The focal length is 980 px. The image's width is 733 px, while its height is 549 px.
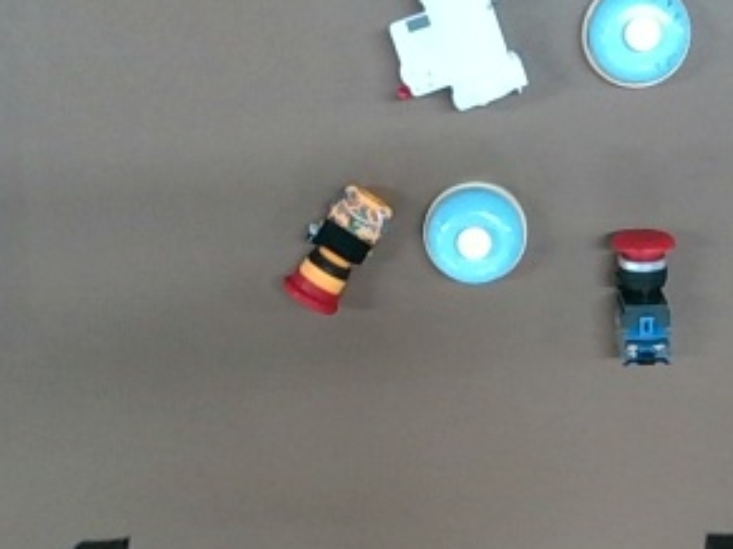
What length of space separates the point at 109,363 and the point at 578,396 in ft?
1.003

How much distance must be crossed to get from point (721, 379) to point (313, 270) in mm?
268

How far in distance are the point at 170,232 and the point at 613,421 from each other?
309 mm

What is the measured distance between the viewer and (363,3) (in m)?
0.587

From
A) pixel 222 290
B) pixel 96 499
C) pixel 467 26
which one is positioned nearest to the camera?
pixel 467 26

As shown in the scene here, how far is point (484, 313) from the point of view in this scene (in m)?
0.622

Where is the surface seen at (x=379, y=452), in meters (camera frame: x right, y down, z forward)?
(0.010, 0.116, 0.654)

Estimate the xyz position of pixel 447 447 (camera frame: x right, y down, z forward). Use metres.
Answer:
(0.054, 0.112, 0.647)

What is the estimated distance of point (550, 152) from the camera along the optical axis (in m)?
0.592

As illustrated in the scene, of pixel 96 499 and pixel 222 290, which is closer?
pixel 222 290

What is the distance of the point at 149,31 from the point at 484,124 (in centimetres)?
21.4

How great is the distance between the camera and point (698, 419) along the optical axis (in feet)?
2.027

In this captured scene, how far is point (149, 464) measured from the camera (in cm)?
67.8

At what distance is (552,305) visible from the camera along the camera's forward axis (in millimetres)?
615

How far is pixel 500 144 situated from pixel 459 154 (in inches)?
1.01

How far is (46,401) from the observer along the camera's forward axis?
26.67 inches

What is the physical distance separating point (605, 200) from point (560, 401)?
135mm

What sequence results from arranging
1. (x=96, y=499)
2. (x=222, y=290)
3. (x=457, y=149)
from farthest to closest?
(x=96, y=499) > (x=222, y=290) > (x=457, y=149)

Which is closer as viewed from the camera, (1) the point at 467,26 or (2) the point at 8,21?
(1) the point at 467,26

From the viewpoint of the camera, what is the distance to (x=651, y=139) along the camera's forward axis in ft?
1.907

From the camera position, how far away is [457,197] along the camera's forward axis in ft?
1.915

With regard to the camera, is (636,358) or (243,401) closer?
(636,358)

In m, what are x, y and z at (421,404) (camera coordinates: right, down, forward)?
(0.037, 0.084, 0.642)
